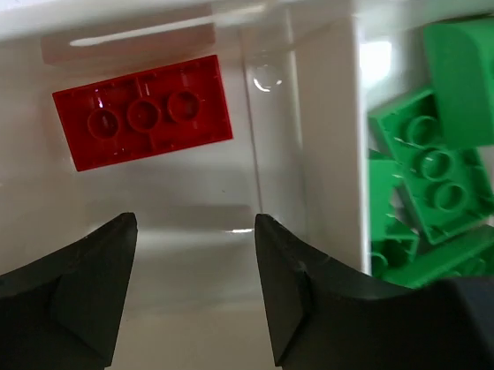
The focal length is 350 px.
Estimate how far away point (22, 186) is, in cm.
16.4
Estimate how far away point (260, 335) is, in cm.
19.1
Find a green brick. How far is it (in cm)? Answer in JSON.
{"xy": [445, 192], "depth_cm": 14.8}
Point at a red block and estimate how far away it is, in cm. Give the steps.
Pixel: (164, 109)
Edges: (65, 133), (224, 96)
Size in the image = sqrt((224 - 65)**2 + (133 - 96)**2) = 163 px
Physical size ~ 6.2 cm
Depth = focal length * physical size / size in the image = 350 * 6.2 / 163 = 13.3 cm
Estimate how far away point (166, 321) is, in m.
0.188
